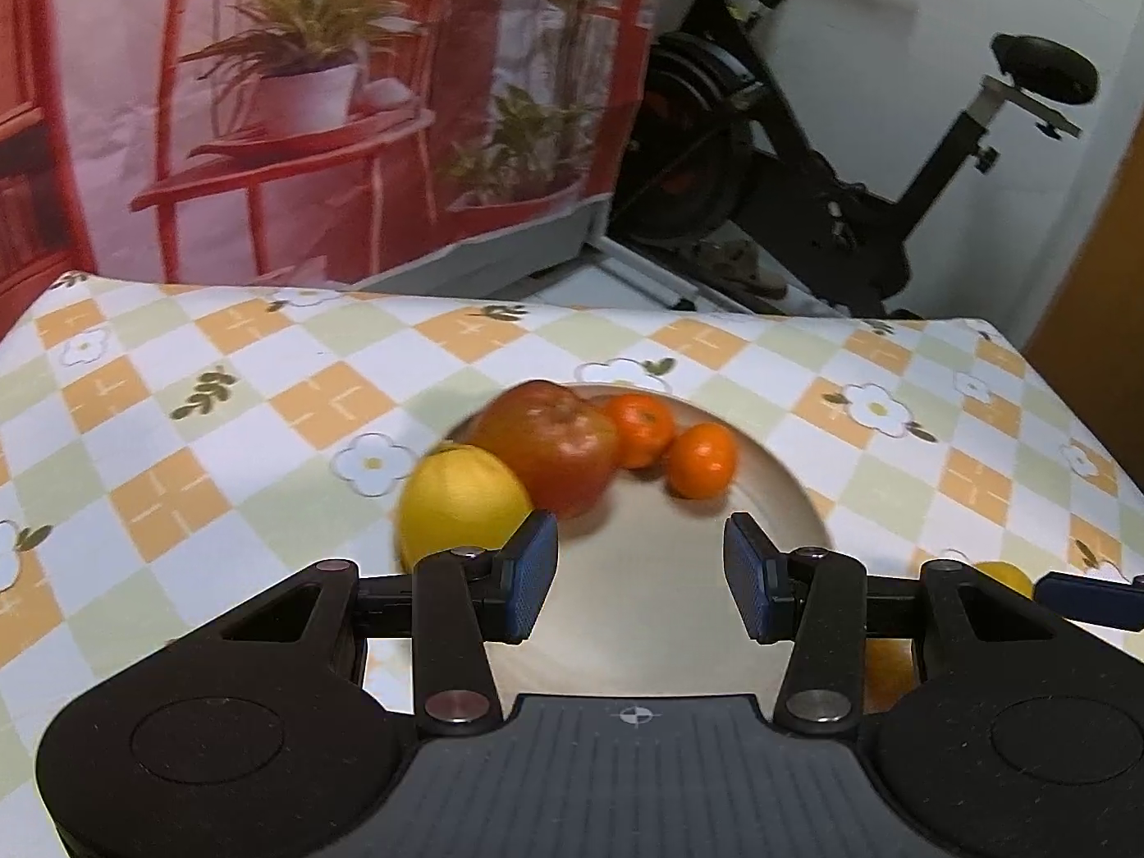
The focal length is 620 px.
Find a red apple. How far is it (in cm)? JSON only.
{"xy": [560, 446], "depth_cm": 25.7}
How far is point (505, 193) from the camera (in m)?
1.059
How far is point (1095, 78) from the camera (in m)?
0.711
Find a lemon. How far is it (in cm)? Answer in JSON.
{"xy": [460, 497], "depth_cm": 21.4}
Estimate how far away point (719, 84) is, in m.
1.157
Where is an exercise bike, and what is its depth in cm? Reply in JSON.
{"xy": [693, 172], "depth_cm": 129.7}
